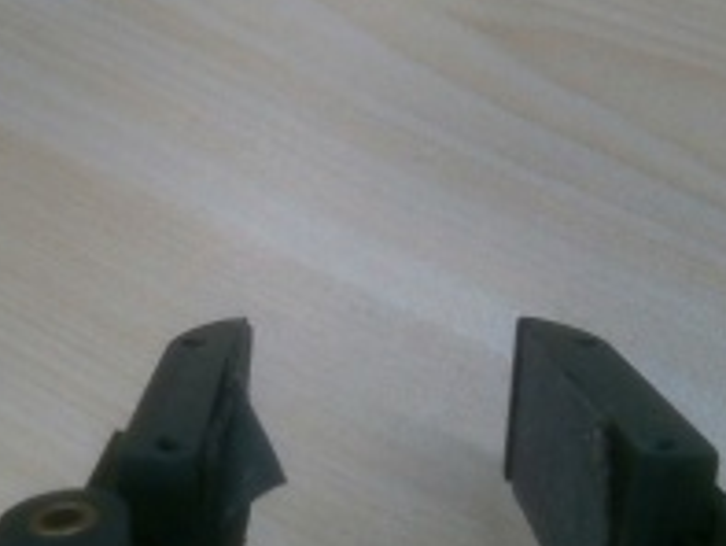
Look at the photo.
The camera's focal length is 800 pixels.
Query: For this image, is the camera closer to point (160, 522) or not, when compared with point (643, 9)? (yes/no)
Result: yes
Query: What's the depth to point (562, 197)?
Result: around 15.2 cm
Query: Report the depth value at point (484, 1).
Result: around 17.0 cm
Query: Tell me if point (654, 64) is beyond 8 cm from the camera. (yes/no)
Result: yes
Query: distance from camera to point (167, 97)?
Result: around 16.8 cm
